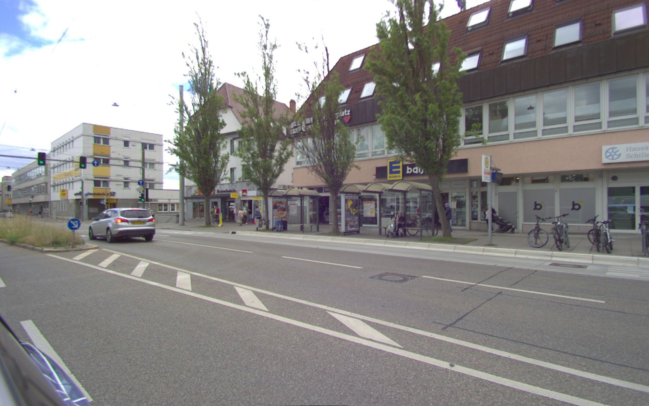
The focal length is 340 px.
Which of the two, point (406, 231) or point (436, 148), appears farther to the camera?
point (406, 231)

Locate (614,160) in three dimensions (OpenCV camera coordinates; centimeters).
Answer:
(1280, -175, 1463)

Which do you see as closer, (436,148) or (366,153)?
(436,148)

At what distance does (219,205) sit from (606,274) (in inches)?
1346

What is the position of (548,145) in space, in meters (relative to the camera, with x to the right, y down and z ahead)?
(11.08, -2.66, 16.35)

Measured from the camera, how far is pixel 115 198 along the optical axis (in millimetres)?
56213

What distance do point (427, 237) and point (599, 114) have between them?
9313 mm

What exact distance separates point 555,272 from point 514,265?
1076 millimetres

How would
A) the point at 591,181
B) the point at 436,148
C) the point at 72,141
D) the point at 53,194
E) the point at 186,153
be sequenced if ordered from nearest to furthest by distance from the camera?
1. the point at 436,148
2. the point at 591,181
3. the point at 186,153
4. the point at 72,141
5. the point at 53,194

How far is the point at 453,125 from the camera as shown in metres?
14.2

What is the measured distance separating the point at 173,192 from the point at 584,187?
58.3 m

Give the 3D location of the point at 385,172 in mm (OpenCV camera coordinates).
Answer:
(4345, -1909, 22267)

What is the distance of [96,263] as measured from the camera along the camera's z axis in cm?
896

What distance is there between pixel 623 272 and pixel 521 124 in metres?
11.4

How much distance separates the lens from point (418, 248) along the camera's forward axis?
13381mm

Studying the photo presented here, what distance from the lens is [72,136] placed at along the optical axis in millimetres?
57217

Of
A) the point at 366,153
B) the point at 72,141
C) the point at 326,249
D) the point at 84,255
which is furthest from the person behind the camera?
the point at 72,141

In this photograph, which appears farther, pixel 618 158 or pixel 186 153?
pixel 186 153

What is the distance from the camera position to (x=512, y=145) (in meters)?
17.4

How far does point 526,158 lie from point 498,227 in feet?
13.3

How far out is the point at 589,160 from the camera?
15.3 meters

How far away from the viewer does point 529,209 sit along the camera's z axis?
1795 centimetres

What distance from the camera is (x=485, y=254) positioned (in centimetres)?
1161
